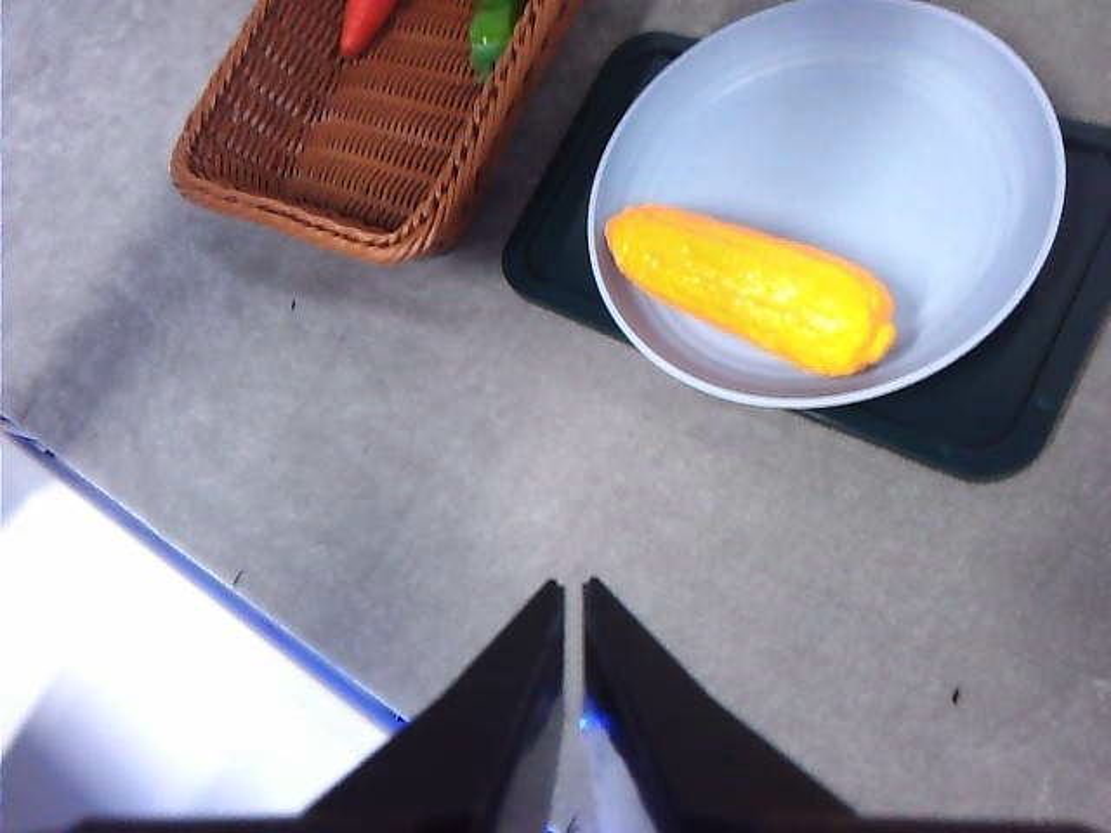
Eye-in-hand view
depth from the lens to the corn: 31 cm
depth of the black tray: 32 cm
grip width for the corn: 4 cm
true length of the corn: 13 cm
